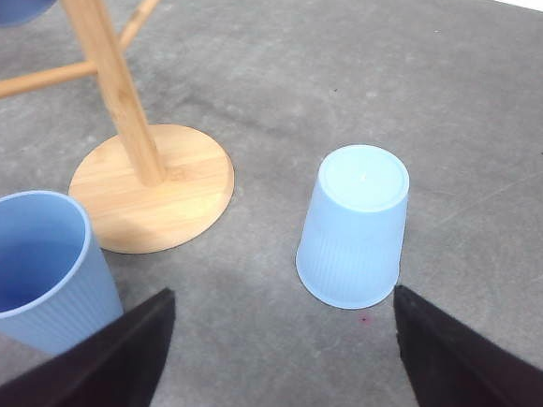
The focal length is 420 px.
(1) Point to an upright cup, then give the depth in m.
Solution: x=36, y=269, 0.304 metres
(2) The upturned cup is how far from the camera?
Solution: About 0.261 metres.
